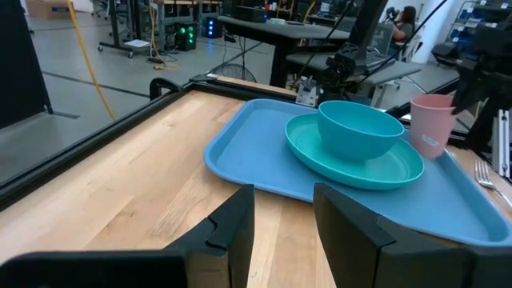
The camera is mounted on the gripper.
Which side edge, right or left, would the tray at (440, 206) leave the frame through if it took the shortest horizontal path out?
A. right
B. left
A
With x growing to the right, is centre_x minus the bowl at (354, 134)'s x greater than zero?
A. no
B. yes
A
